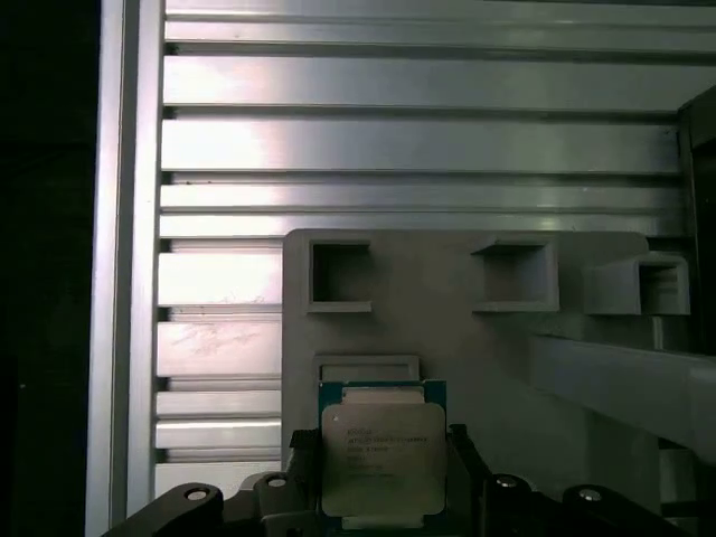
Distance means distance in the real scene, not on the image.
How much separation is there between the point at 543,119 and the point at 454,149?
0.06 meters

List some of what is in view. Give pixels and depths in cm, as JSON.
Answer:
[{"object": "cpu", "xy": [383, 446], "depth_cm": 15.0}]

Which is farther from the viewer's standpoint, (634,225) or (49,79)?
(49,79)

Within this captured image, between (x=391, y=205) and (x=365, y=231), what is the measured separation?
0.02m

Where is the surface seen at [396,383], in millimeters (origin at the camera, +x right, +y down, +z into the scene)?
(15, 40, 163)

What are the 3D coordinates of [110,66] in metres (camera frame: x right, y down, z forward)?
(-0.147, -0.124, 0.263)

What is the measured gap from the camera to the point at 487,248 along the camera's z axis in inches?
9.31

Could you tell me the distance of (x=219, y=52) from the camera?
10.57 inches

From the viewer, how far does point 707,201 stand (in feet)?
0.84

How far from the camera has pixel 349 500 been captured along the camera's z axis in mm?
149

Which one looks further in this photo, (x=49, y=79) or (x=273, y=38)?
(x=49, y=79)

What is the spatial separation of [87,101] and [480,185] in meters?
1.15

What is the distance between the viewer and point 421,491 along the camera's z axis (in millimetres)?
149

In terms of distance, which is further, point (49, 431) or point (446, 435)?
point (49, 431)

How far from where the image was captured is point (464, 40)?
276mm

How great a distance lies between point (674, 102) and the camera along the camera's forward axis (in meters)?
0.28

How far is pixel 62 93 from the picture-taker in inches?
42.28

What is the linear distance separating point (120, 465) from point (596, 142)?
1.123 ft
